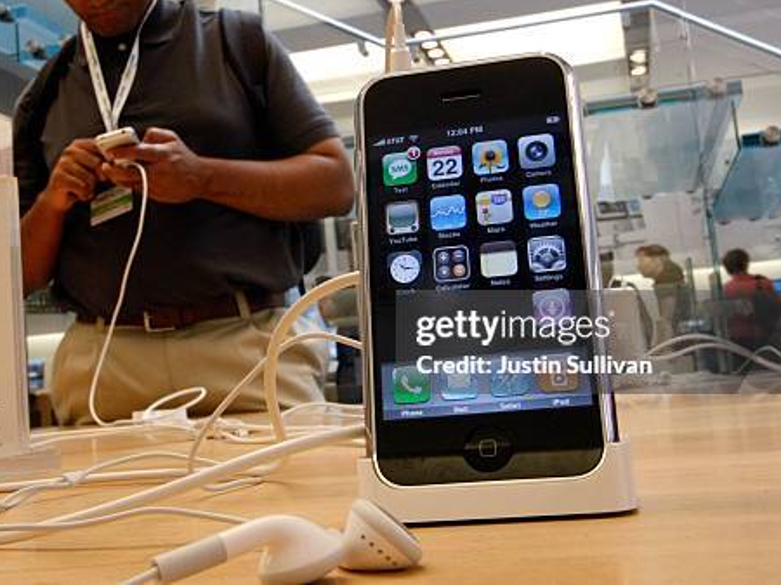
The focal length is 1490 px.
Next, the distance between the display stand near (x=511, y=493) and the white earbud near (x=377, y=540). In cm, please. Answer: Looks like 5.7 cm.
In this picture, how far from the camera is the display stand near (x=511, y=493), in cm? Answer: Roughly 37.3 cm.
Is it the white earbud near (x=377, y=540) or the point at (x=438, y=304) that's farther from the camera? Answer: The point at (x=438, y=304), it's more distant.
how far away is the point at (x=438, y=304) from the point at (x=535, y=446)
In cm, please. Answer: The distance is about 4.6 cm.
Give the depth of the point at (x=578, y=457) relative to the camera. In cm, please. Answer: I'd estimate 37.5 cm.
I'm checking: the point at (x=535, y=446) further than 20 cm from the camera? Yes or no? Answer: Yes.
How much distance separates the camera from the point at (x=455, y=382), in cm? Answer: I'd estimate 39.1 cm.
